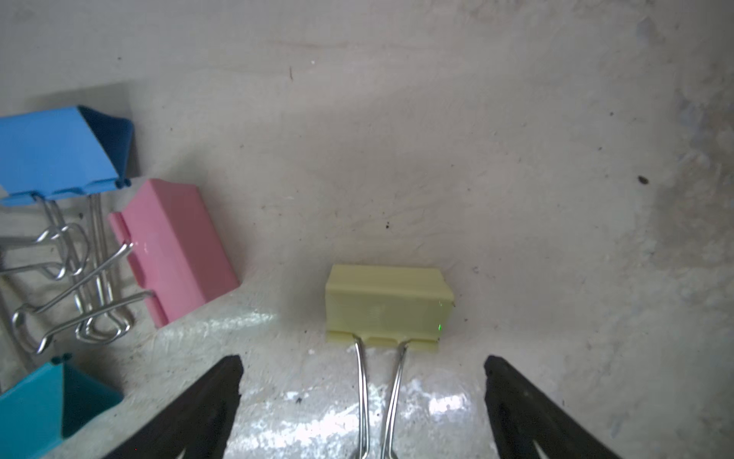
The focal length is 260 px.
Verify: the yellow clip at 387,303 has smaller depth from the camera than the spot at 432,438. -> yes
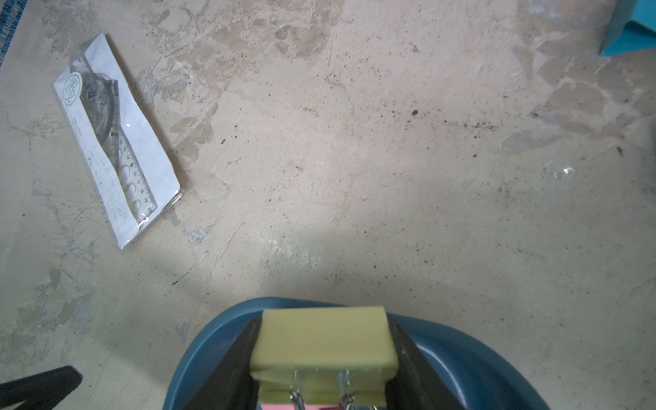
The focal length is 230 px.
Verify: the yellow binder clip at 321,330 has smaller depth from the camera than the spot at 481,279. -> yes
